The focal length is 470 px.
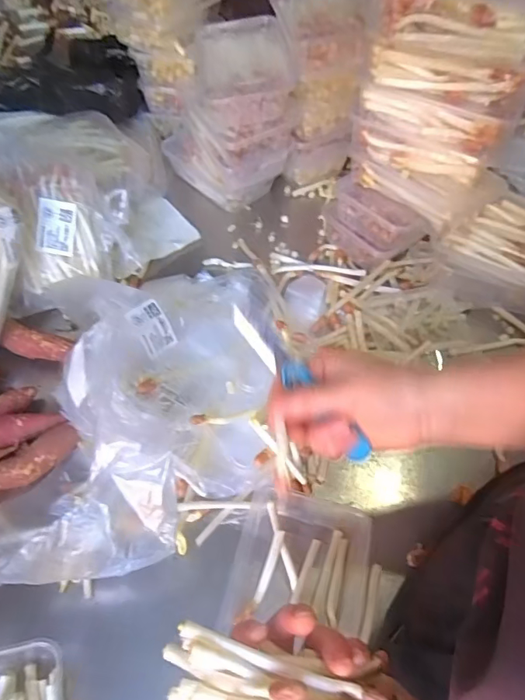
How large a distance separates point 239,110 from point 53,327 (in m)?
0.354

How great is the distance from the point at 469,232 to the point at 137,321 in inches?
16.47

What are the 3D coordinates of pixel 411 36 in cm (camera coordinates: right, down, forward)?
(12.3, -26.2, 42.2)

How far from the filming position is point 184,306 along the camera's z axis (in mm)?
577

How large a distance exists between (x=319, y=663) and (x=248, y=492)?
0.211 meters

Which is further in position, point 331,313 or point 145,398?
point 331,313

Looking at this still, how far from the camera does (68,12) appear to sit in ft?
3.474

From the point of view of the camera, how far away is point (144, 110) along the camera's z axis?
777 millimetres

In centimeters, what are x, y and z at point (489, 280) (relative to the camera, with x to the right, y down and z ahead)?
(27.6, -8.2, 59.9)

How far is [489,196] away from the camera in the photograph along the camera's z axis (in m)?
0.565

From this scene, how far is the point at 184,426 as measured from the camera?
49.5cm

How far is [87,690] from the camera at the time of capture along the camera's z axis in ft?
1.240

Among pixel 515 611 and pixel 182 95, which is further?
pixel 182 95

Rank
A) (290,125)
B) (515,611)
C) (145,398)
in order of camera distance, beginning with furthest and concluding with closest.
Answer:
(290,125), (145,398), (515,611)

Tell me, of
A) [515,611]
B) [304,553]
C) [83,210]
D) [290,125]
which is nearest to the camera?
[515,611]

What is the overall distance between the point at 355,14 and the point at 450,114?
0.204 m

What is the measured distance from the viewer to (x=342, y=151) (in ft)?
2.352

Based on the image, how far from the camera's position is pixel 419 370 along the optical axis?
334mm

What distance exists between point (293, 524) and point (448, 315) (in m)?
0.337

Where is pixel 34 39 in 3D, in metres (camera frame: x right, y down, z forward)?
(-0.471, -0.633, 0.984)

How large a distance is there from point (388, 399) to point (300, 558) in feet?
0.671

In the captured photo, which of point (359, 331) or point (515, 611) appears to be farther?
point (359, 331)

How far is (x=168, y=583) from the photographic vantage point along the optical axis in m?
0.436
